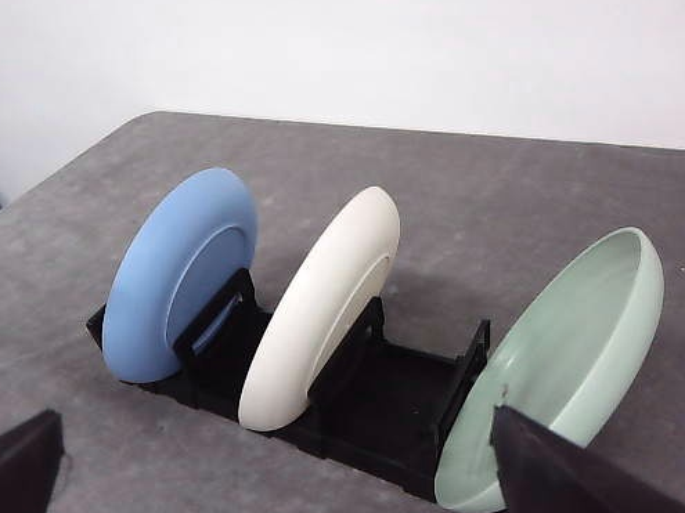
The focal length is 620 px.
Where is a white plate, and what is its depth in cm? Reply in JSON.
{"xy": [343, 270], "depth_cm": 37.7}
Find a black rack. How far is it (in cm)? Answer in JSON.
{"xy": [386, 398], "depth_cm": 50.5}
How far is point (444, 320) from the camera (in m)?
0.562
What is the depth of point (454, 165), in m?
0.747
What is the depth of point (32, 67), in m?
1.257
